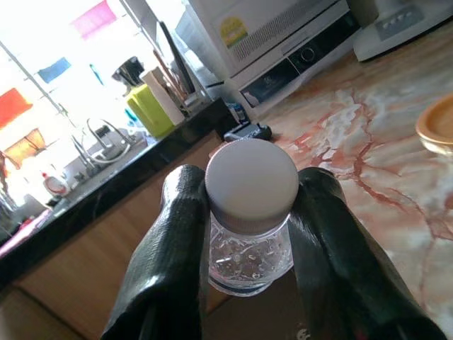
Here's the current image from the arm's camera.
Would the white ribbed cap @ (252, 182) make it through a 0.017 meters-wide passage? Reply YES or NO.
NO

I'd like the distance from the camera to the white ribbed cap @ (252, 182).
8.7 centimeters

